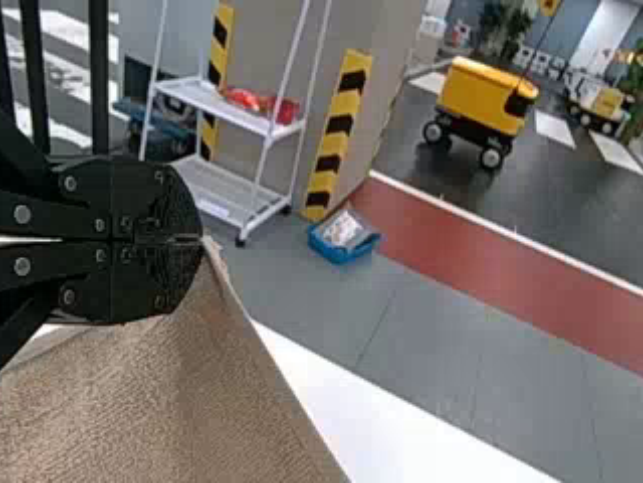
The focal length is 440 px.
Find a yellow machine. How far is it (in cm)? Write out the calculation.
Location: (487, 97)
Opposite edges: (440, 96), (520, 130)
Apparent size = √((520 - 440)² + (130 - 96)²) = 87 px
True size ≈ 70.3 cm
Depth = focal length × true size / apparent size = 440 × 70.3 / 87 = 355.5 cm
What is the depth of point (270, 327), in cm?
147.9
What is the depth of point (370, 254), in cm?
205.0
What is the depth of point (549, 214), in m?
3.254
